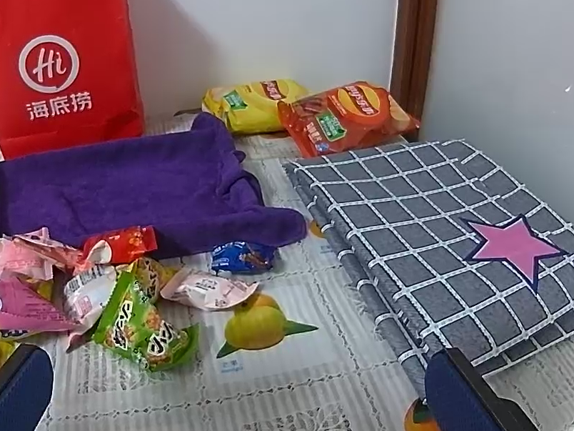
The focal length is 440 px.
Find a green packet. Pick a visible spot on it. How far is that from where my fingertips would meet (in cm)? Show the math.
Where the fingertips would meet: at (243, 344), depth ≈ 12.9 cm
Green packet: at (133, 328), depth ≈ 31.5 cm
Forward = object depth - fingertip depth = 31.5 - 12.9 = 18.6 cm
Right of the fingertips ≈ -8.0 cm
Down from the fingertips ≈ 4.1 cm
Straight-line distance = √(forward² + right² + down²) = √(18.6² + (-8.0)² + 4.1²) = 20.7 cm
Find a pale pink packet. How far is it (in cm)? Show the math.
Pixel: (196, 289)
Edges: (167, 282), (245, 299)
Apparent size = √((245 - 167)² + (299 - 282)²) = 80 px
True size ≈ 7.2 cm
Distance = focal length · true size / apparent size = 440 · 7.2 / 80 = 39.6 cm
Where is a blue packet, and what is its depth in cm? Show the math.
Pixel: (232, 256)
Edges: (211, 255), (273, 259)
Apparent size = √((273 - 211)² + (259 - 255)²) = 62 px
True size ≈ 6.0 cm
Distance = focal length · true size / apparent size = 440 · 6.0 / 62 = 42.6 cm
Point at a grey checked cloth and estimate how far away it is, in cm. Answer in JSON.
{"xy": [399, 205], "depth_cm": 45.5}
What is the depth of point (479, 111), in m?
0.611
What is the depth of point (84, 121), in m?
0.588
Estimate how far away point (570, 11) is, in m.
0.377
